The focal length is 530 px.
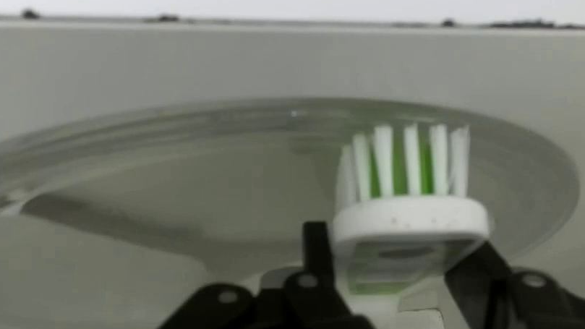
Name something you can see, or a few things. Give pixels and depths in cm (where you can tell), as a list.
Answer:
- glass turntable (185, 124)
- brush (408, 218): 13.5 cm

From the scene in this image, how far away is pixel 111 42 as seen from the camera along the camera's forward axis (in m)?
0.097

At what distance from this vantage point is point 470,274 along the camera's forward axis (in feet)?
0.477

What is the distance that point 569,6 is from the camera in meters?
0.110

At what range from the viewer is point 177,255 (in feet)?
0.712

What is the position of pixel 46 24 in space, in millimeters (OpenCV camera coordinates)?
(-42, -24, 91)

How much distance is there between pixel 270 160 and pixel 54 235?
8.4 cm

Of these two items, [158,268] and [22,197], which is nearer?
[22,197]

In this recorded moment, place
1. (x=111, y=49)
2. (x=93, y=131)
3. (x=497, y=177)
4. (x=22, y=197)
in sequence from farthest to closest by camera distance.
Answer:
1. (x=497, y=177)
2. (x=22, y=197)
3. (x=93, y=131)
4. (x=111, y=49)

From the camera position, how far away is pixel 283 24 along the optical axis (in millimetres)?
99

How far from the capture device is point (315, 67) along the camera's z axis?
0.111m

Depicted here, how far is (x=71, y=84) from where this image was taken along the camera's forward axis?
10.7 centimetres

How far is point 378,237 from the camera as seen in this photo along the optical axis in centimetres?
13.7

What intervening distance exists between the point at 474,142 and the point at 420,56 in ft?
0.165

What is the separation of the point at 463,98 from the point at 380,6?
39 millimetres

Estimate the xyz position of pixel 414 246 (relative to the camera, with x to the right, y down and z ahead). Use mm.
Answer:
(33, 23, 144)

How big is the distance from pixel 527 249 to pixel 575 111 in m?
0.155

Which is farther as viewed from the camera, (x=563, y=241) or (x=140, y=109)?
(x=563, y=241)
